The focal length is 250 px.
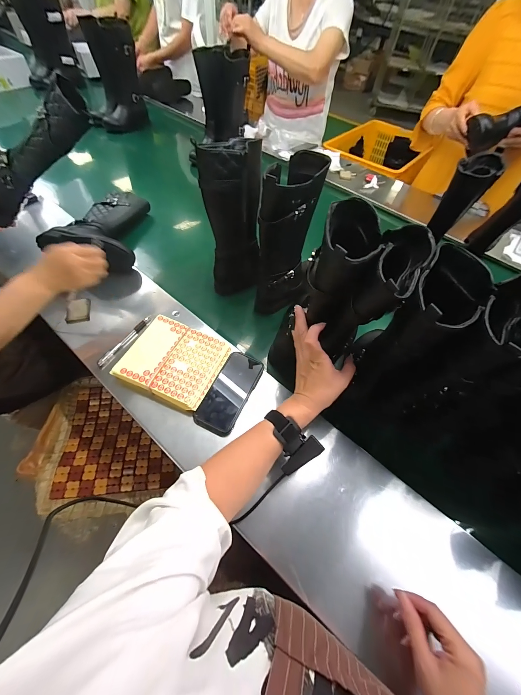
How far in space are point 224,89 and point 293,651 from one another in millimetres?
1388

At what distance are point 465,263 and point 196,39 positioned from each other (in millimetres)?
1553

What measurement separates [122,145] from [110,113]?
0.436 feet

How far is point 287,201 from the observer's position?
1.424ft

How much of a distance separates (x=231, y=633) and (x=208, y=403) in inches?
12.51

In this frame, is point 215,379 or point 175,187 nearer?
point 215,379

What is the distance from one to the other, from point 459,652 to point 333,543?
53.8 centimetres

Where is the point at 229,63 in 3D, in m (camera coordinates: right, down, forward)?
(-0.106, -0.960, 0.860)

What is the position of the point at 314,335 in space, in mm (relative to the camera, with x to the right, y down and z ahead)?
(79, -18, 374)

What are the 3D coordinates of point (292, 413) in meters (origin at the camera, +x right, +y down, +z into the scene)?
(0.048, 0.099, 0.381)

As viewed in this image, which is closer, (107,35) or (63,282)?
(63,282)

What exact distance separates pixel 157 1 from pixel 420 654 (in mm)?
2469

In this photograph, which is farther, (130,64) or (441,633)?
(130,64)

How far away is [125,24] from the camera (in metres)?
1.024

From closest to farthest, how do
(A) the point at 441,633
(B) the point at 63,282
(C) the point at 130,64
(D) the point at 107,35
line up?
1. (A) the point at 441,633
2. (B) the point at 63,282
3. (D) the point at 107,35
4. (C) the point at 130,64

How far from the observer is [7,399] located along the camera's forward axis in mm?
661

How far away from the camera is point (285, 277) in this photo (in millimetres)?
594

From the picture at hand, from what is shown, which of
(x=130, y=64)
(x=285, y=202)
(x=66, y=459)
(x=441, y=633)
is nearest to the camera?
(x=441, y=633)

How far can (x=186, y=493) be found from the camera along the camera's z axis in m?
0.319

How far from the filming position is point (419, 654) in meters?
0.299

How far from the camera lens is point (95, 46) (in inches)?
40.74

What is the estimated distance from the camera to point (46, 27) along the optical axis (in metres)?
1.302

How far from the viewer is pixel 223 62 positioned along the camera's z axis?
86.7 centimetres
